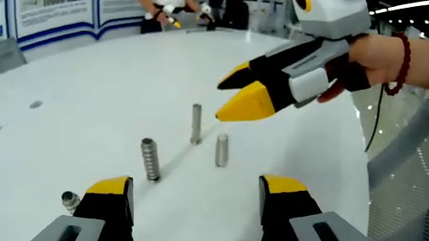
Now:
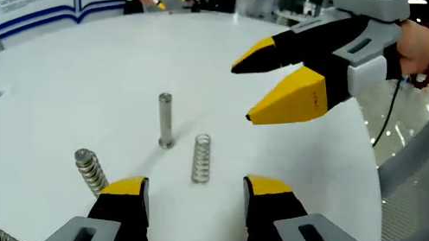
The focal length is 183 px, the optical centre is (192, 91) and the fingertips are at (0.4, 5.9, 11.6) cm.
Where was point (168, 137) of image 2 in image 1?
[197, 136]
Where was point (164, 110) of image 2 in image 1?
[196, 116]
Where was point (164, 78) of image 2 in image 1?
[185, 91]
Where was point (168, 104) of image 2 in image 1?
[199, 112]
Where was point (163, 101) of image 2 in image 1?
[196, 109]
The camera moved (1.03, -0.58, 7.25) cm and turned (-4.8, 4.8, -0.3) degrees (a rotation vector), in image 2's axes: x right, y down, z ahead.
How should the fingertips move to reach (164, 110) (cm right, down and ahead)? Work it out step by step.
In image 1: (196, 116)
Lens distortion: too large to triangulate
Depth ≈ 15.7 cm
Right of the camera = (x − centre x) × depth ÷ focal length = (164 − 192) × 15.7 ÷ 183 = -2.4 cm
Down from the camera = (y − centre y) × depth ÷ focal length = (110 − 91) × 15.7 ÷ 183 = 1.6 cm
From the fingertips = (right, down, depth) − fingertips = (-2.4, 1.6, 15.7) − (0.4, 5.9, 11.6) = (-2.8, -4.3, 4.1) cm
Between the fingers? no
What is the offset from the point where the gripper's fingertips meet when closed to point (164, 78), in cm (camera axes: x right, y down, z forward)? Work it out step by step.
In image 1: (185, 91)
Lens distortion: too large to triangulate
Depth ≈ 31.4 cm
Right of the camera ≈ -4.8 cm
Down from the camera ≈ -2.4 cm
From the fingertips = (right, down, depth) − fingertips = (-4.8, -2.4, 31.4) − (0.4, 5.9, 11.6) = (-5.2, -8.3, 19.8) cm
Between the fingers? no
